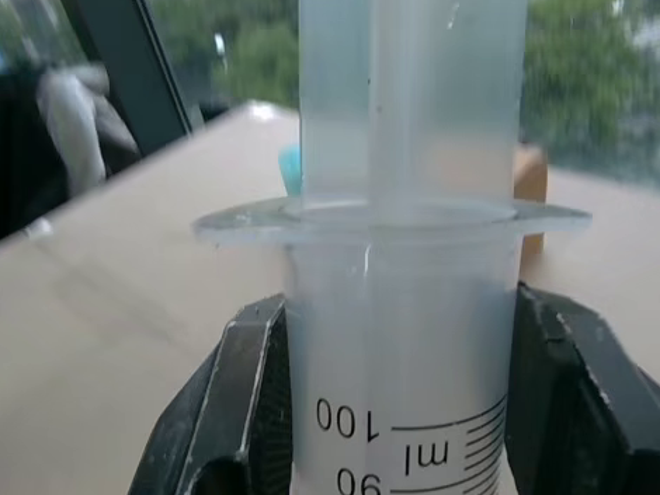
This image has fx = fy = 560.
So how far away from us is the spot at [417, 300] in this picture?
0.073 meters.

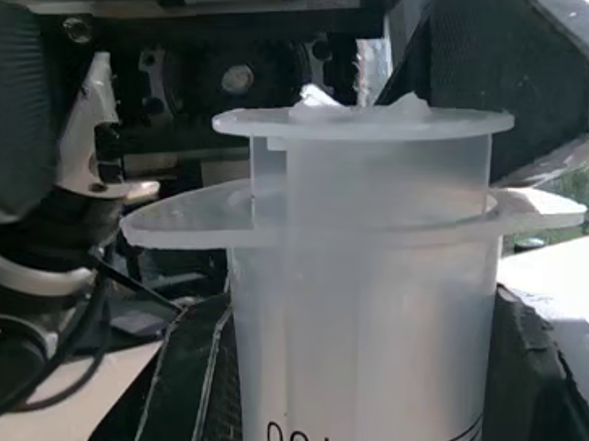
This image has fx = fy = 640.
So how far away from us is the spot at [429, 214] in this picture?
0.073 meters.

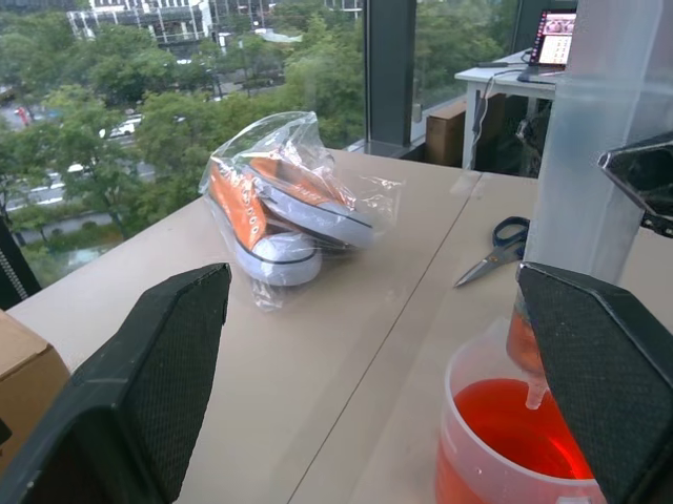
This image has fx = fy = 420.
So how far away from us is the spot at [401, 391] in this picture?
0.336 meters.

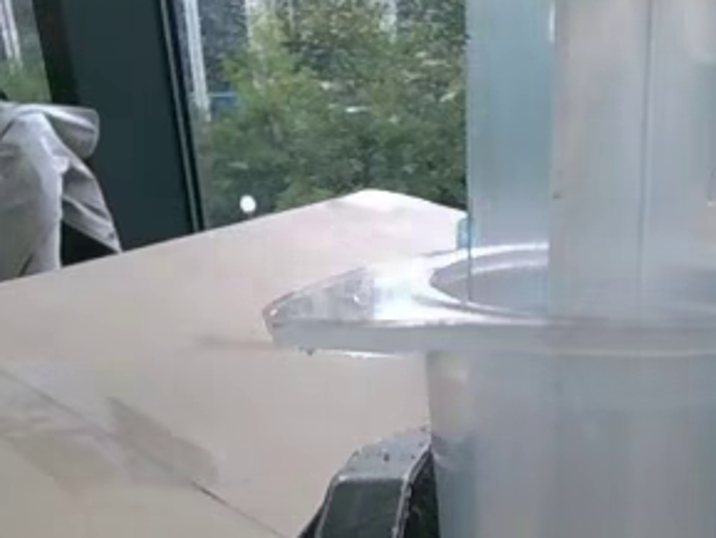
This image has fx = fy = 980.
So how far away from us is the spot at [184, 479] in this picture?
0.372 meters.

